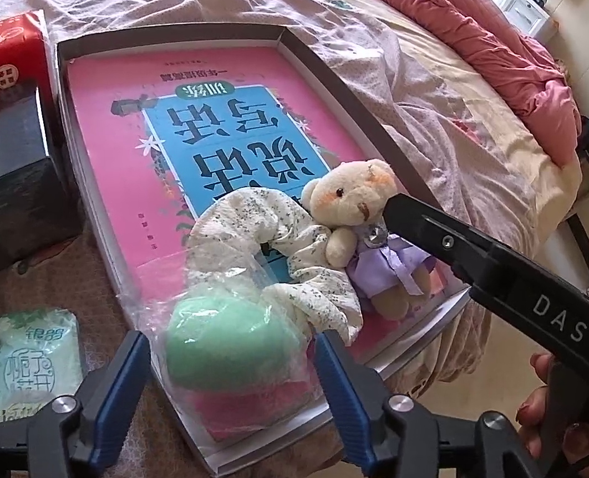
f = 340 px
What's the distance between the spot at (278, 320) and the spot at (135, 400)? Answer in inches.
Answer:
2.8 in.
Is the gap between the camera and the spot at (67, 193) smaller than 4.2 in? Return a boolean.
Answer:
False
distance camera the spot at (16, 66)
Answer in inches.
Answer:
4.9 in.
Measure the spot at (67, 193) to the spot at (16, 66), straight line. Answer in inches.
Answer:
3.4 in.
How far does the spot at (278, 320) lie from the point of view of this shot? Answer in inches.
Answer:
5.7 in.
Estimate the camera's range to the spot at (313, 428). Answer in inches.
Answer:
5.3 in.
